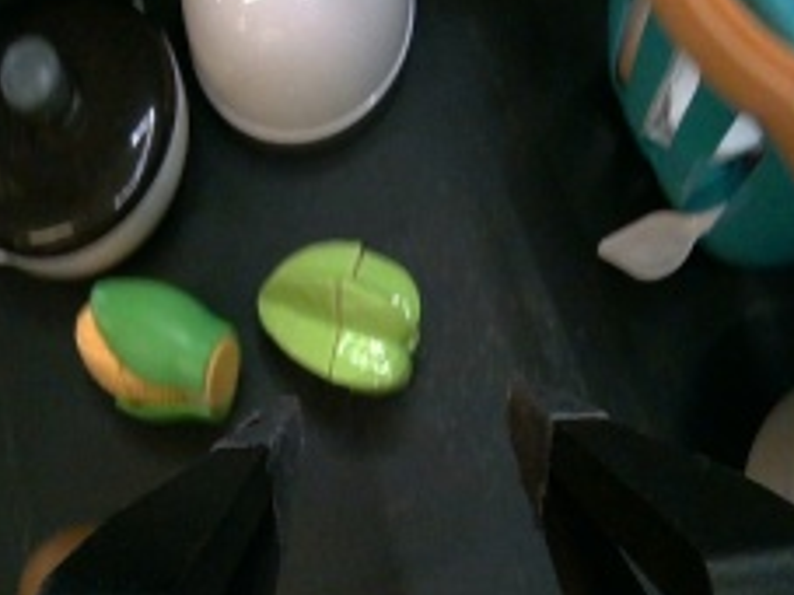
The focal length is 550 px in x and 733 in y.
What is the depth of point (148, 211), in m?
0.262
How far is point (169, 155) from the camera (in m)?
0.262
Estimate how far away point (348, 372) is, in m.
0.233
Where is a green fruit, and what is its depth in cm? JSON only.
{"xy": [351, 313], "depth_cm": 23.6}
